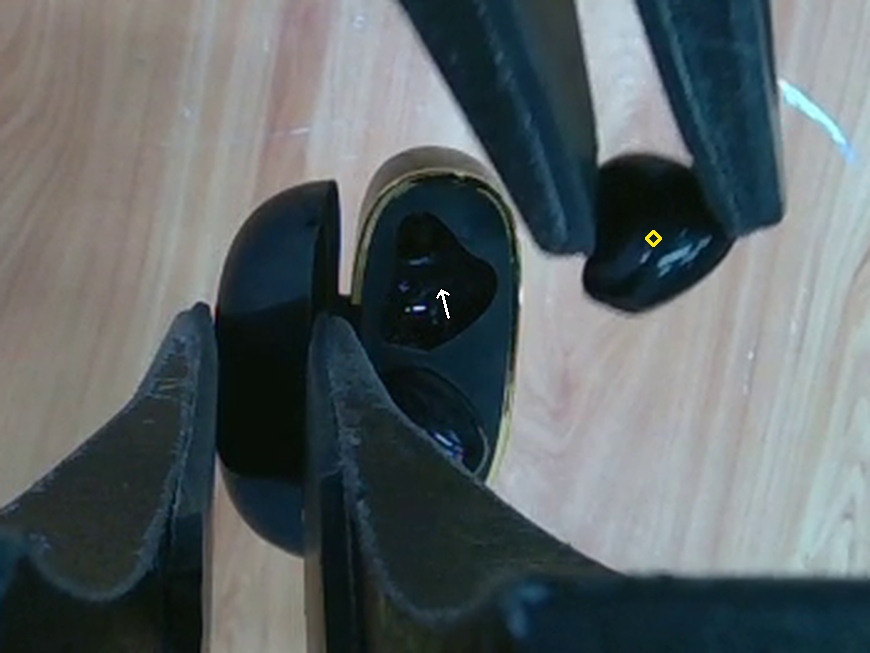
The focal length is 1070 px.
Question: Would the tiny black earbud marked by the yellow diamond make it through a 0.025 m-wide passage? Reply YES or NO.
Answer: YES.

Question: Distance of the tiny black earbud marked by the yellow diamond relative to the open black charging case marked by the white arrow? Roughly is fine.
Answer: About 0.04 m, straight-line.

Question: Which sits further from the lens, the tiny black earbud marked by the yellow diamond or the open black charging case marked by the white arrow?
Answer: It would be the open black charging case.

